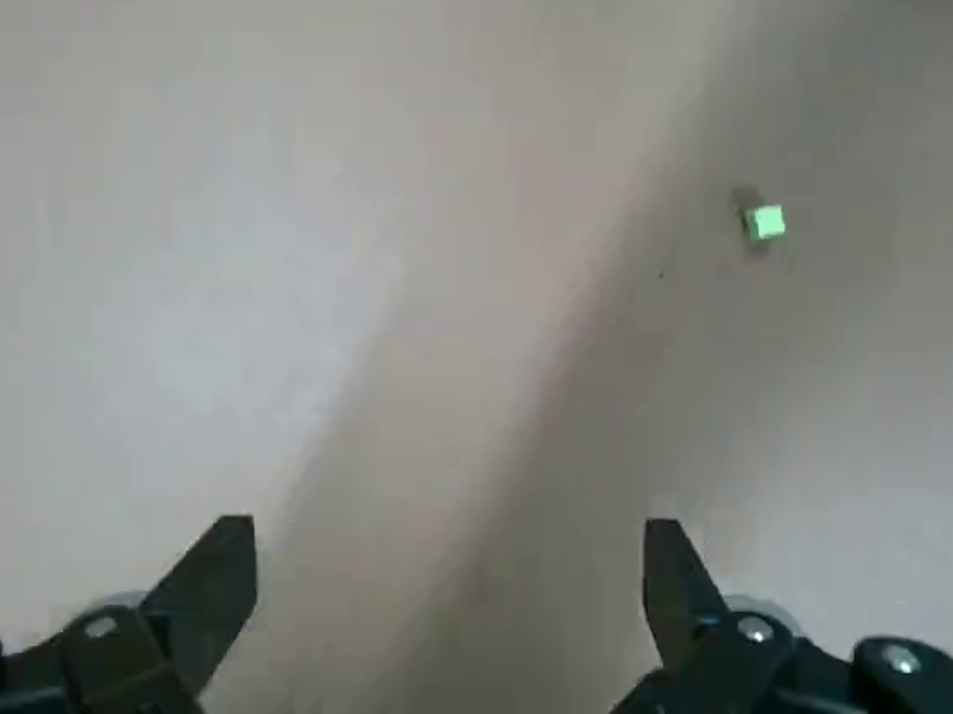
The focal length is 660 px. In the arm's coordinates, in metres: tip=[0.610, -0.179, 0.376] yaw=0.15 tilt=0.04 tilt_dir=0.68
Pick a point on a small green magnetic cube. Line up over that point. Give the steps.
Small green magnetic cube: pixel (764, 220)
Going straight down, the gripper lands at: (471, 327)
Gap right in the picture ≈ 0.227 m
Gap up in the picture ≈ 0.082 m
Picture right, in the arm's axes = (cos(yaw), sin(yaw)) = (cos(0.15), sin(0.15)) = (0.989, 0.149)
Picture up, in the arm's axes = (-sin(yaw), cos(yaw)) = (-0.149, 0.989)
Move = gap right * picture right + gap up * picture up = 0.227 * (0.989, 0.149) + 0.082 * (-0.149, 0.989) = (0.212, 0.115) m
Goal = tip + move = (0.610, -0.179) + (0.212, 0.115) = (0.822, -0.064) m
Distance to move = sqrt(0.212^2 + 0.115^2) = 0.241 m
Lined up already (within 0.02 m)? 0.241 >= 0.02, so no
